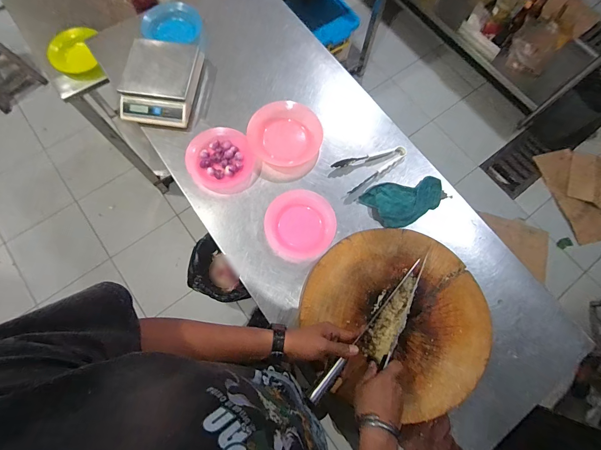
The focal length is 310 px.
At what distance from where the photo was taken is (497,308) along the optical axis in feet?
2.353

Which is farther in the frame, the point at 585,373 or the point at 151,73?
the point at 585,373

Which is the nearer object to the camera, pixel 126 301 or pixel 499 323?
pixel 126 301

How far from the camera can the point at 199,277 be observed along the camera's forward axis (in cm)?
124.2

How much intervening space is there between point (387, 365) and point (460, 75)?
1.932 meters

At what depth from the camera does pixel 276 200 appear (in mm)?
756

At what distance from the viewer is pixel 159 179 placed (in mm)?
1555

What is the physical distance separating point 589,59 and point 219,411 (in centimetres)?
206.8

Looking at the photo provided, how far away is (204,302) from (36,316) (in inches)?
47.84

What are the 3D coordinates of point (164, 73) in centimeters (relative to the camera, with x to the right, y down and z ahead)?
(-35.4, -39.4, 79.5)

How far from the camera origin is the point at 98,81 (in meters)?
0.918

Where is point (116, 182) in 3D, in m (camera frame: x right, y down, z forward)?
(-0.980, -0.225, 1.621)

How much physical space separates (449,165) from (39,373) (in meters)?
1.924

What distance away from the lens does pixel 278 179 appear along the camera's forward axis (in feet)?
2.611

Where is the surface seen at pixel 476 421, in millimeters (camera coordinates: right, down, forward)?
(371, 414, 643)

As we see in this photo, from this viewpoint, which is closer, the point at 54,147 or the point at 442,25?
the point at 54,147

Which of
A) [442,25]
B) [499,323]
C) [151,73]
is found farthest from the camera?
[442,25]

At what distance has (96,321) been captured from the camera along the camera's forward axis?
35.0cm

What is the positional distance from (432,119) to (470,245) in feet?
4.517

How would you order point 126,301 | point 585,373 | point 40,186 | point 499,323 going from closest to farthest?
point 126,301 → point 499,323 → point 585,373 → point 40,186

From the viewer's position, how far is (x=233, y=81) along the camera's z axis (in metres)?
0.874

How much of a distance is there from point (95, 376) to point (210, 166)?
61.3 cm

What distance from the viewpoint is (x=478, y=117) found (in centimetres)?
186.0
